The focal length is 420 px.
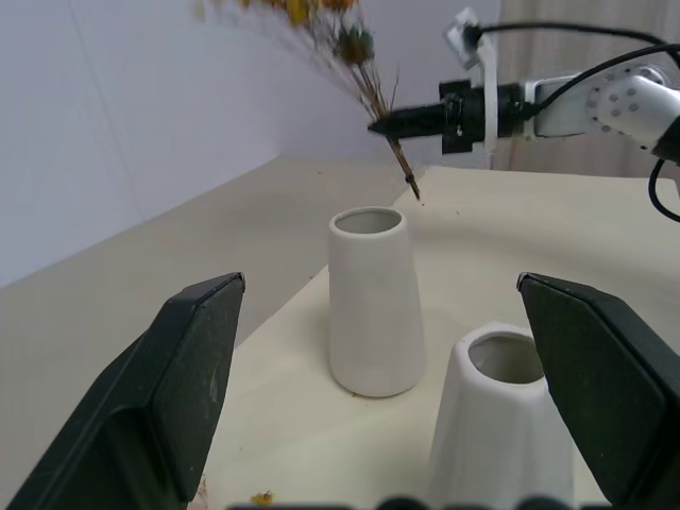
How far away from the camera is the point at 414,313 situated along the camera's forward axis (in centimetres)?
31.5

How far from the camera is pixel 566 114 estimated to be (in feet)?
1.198

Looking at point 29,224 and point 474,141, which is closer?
point 474,141

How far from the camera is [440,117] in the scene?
0.391 m

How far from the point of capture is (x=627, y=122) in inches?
13.34

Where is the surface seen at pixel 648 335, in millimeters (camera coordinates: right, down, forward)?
(51, 13, 68)

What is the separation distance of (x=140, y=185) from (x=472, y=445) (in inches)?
26.65

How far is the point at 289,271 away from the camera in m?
0.514

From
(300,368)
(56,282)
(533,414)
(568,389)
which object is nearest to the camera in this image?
(568,389)

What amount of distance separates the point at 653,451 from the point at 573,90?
1.232 feet

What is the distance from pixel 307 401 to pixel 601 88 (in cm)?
35.3

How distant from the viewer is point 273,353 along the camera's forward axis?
0.386 m

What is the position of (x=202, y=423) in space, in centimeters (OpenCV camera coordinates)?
(-2.4, 3.0, 7.4)

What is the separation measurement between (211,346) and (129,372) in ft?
0.063

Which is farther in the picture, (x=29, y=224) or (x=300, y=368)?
(x=29, y=224)

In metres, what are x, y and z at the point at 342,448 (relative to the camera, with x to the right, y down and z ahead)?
(0.003, 0.134, 0.290)

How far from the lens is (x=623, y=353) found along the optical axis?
0.066 m

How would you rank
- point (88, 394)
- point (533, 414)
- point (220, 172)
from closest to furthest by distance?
point (88, 394) → point (533, 414) → point (220, 172)

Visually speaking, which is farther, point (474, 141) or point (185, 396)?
point (474, 141)

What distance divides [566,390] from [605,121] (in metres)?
0.351

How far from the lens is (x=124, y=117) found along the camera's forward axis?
2.127 feet

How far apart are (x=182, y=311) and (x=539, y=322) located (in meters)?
0.077

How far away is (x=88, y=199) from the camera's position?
619 mm
